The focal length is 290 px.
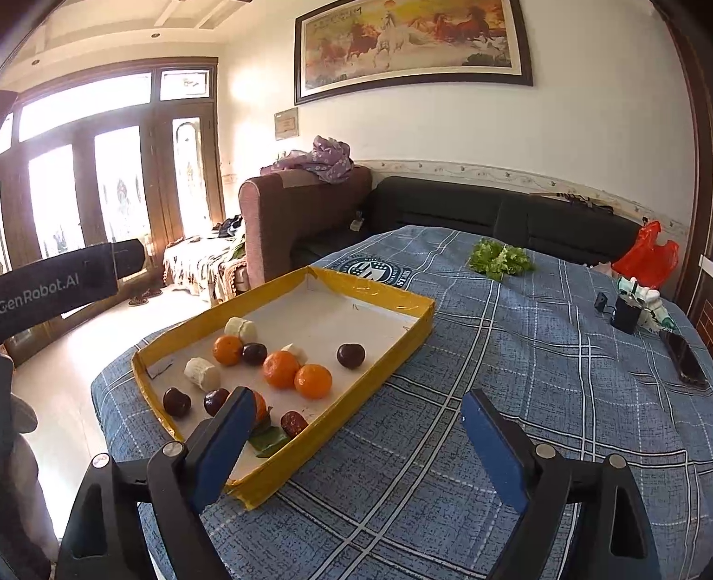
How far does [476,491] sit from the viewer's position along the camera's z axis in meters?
0.162

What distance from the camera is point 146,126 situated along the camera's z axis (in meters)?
1.990

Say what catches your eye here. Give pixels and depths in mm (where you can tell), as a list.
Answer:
- green leaf (269,439): 199 mm
- red bag (648,256)
- phone (685,358)
- reddish-brown date (294,423): 210 mm
- yellow-rimmed white tray (385,295): 399 mm

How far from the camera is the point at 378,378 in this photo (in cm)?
25.5

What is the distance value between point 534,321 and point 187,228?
3.378m

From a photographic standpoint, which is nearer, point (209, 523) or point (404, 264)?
point (209, 523)

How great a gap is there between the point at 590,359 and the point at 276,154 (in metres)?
2.800

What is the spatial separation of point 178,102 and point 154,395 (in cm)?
344.3

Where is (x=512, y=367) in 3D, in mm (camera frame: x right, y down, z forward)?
(182, 87, 287)

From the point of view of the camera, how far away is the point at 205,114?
2.530m

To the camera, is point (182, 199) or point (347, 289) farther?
point (182, 199)

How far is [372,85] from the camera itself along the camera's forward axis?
1.690 meters

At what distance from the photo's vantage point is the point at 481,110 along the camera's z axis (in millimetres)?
1393

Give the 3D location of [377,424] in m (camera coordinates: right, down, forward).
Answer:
(0.018, 0.118, 0.232)

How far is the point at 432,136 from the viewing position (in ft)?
5.412

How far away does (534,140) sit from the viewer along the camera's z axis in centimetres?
128.5

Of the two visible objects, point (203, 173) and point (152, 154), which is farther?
point (203, 173)

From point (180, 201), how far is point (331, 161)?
2185 mm
